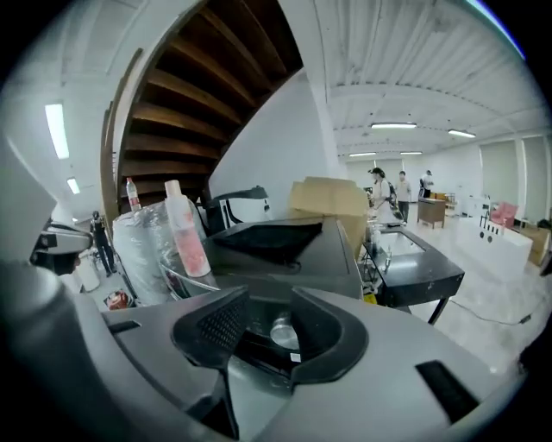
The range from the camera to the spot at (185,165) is 131.0 centimeters.
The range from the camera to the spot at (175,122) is 77.9 centimeters.
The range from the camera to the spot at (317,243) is 29.7 centimeters.
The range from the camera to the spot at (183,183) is 148.9 centimeters.
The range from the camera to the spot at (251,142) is 145.5 centimeters.
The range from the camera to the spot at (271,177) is 154.0 centimeters.
